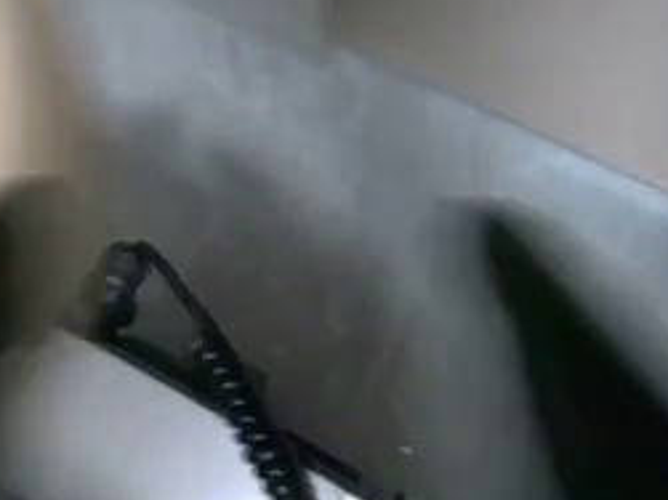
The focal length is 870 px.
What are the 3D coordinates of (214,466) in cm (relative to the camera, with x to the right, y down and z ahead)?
(-6.1, 10.9, 43.6)

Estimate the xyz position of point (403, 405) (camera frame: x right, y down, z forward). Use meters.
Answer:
(0.048, 0.115, 0.664)

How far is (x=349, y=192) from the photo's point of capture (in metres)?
0.663

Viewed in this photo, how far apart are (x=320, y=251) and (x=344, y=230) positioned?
24 mm

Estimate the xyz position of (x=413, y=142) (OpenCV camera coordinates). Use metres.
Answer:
(0.055, -0.079, 0.651)

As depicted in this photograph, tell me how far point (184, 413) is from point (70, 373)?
2.55 inches

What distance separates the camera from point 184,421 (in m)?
0.438

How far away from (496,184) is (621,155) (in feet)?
0.404

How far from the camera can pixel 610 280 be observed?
2.135 ft

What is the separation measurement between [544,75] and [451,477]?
299 mm

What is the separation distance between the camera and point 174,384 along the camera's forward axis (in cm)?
43.9

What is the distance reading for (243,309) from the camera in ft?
2.200

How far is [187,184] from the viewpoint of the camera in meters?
0.672

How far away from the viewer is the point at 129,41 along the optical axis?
2.181ft

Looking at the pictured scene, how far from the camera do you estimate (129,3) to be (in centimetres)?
66.2

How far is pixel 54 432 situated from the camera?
44.4 centimetres

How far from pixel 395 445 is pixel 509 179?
0.692ft
